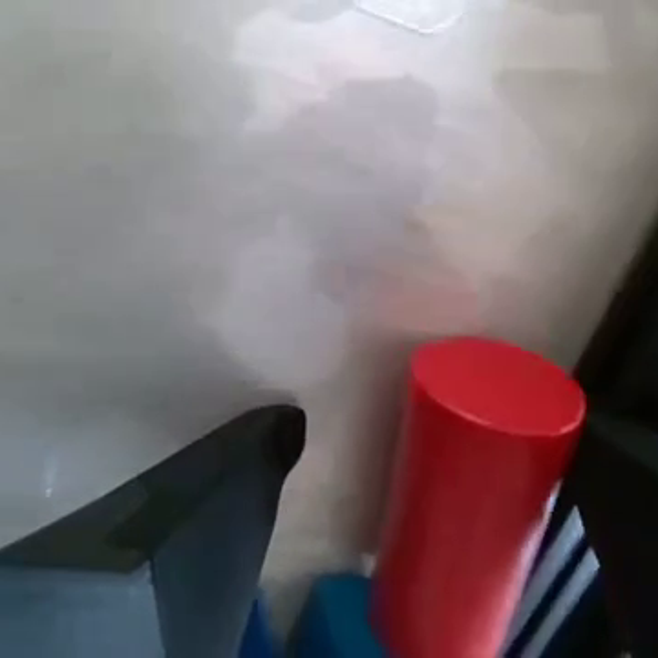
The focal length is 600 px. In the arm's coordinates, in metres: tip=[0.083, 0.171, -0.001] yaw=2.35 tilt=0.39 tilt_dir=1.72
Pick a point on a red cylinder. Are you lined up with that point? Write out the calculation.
Red cylinder: at (476, 485)
Where the gripper would land: (429, 430)
Error right in the image ≈ 0.001 m
Error up in the image ≈ 0.005 m (measured parallel to the ground, though from here the point appears below the landing spot)
Image right, in the arm's axes = (cos(yaw), sin(yaw)) = (cos(2.35), sin(2.35)) = (-0.703, 0.711)
Image up, in the arm's axes = (-sin(yaw), cos(yaw)) = (-0.711, -0.703)
Move = error right × image right + error up × image up = 0.001 × (-0.703, 0.711) + 0.005 × (-0.711, -0.703) = (-0.004, -0.003) m
Goal = tip + move = (0.083, 0.171) + (-0.004, -0.003) = (0.079, 0.168) m
Distance to move = √((-0.004)² + (-0.003)²) = 0.005 m
Lined up (within 0.02 m)? 0.005 < 0.02, so yes
